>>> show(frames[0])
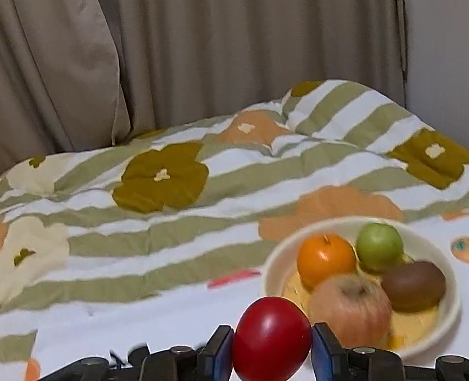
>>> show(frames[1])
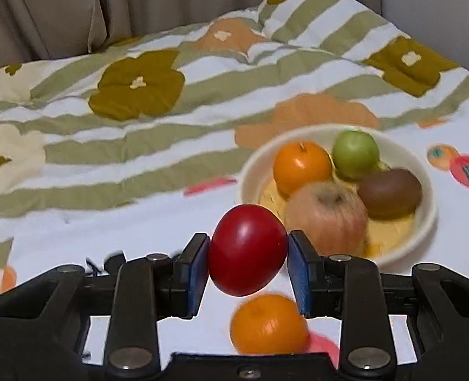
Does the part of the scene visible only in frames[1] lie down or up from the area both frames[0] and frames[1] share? Down.
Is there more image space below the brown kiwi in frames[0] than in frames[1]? No.
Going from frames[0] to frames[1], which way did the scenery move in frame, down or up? Up.
